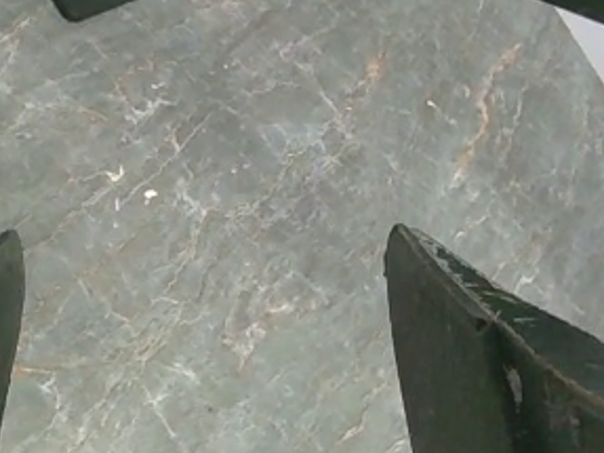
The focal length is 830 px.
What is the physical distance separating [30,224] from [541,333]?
0.389 m

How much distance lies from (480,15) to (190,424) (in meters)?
0.459

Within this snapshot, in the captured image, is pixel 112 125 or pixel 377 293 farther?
pixel 377 293

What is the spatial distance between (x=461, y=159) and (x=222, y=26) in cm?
22.0

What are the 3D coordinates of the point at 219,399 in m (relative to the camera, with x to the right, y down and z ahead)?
(-0.048, 0.098, 0.480)

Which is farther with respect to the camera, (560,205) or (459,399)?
(560,205)

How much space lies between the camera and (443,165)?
64.7 centimetres

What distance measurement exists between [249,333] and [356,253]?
0.106 meters

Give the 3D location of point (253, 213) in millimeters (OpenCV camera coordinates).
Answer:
(-32, -9, 533)

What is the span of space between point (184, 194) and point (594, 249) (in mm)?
377

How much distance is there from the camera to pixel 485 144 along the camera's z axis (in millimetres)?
682

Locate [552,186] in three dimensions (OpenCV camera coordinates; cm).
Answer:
(20.7, -3.5, 71.2)

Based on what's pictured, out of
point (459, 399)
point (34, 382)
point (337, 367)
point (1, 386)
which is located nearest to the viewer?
point (459, 399)

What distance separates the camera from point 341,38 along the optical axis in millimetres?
631

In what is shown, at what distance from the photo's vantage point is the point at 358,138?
60.7 centimetres

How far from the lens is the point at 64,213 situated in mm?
460

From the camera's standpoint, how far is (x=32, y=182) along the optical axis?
45.5 cm

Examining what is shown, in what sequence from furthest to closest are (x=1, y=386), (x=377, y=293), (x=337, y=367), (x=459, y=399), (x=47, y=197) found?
(x=377, y=293) > (x=337, y=367) > (x=47, y=197) > (x=1, y=386) > (x=459, y=399)

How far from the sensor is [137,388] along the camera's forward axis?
45.4cm

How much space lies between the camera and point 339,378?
53.1 centimetres

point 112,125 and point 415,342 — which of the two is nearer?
point 415,342

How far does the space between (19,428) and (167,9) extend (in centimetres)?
28.7

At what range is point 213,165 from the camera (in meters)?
0.528
